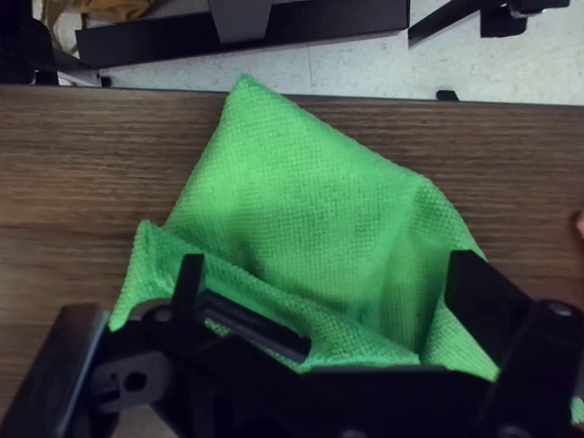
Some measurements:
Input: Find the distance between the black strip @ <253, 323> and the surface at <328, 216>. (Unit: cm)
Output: Approx. 5.1 cm.
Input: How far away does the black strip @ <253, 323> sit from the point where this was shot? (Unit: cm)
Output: Approx. 15.6 cm.
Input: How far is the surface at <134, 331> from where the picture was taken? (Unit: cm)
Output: Approx. 11.0 cm.
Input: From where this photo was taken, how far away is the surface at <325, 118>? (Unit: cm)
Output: Approx. 19.2 cm.
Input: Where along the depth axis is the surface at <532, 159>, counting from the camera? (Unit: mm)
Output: Approx. 201 mm.
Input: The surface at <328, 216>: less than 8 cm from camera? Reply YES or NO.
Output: NO.
